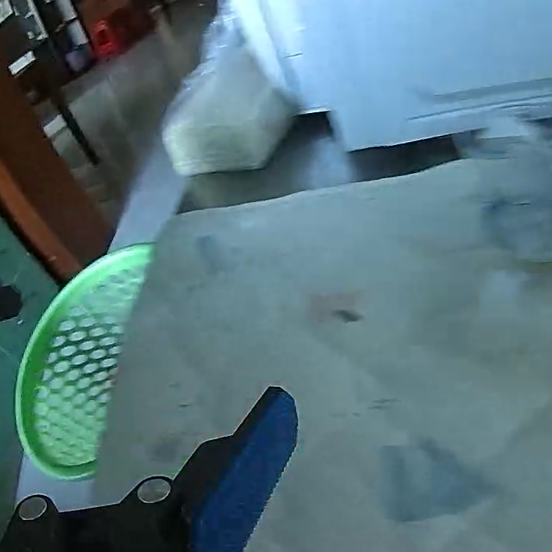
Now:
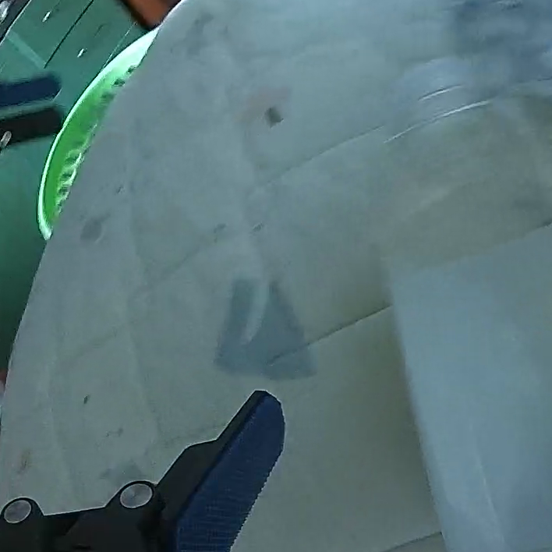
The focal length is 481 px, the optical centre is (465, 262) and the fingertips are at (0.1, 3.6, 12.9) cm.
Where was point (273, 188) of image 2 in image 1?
[377, 372]
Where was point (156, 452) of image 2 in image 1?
out of view
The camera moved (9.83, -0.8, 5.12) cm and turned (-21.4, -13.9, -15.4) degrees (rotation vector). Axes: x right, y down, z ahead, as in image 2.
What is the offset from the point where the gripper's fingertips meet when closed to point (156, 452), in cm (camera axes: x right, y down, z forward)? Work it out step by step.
Same point in image 1: out of view, so can't triangulate
Estimated depth ≈ 16.0 cm
Right of the camera ≈ -13.0 cm
Down from the camera ≈ 8.0 cm
From the fingertips = (right, down, depth) - fingertips = (-13.0, 8.0, 16.0) - (0.1, 3.6, 12.9) = (-13.1, 4.4, 3.1) cm
Would the fingertips close on that exact spot? no
